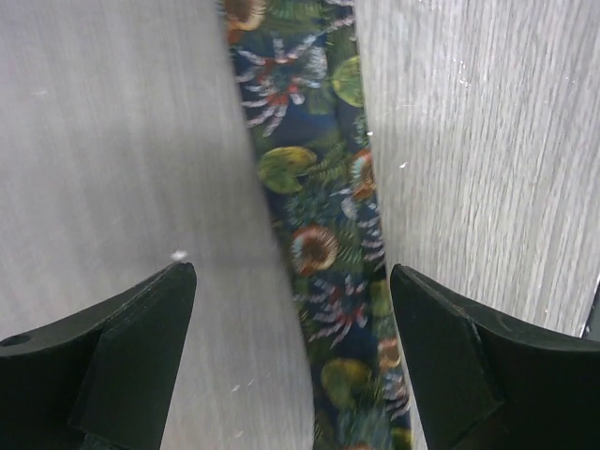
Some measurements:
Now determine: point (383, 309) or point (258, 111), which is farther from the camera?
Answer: Point (383, 309).
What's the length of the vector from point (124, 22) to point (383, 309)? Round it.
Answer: About 15 centimeters.
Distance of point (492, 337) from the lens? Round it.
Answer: About 7 centimeters.
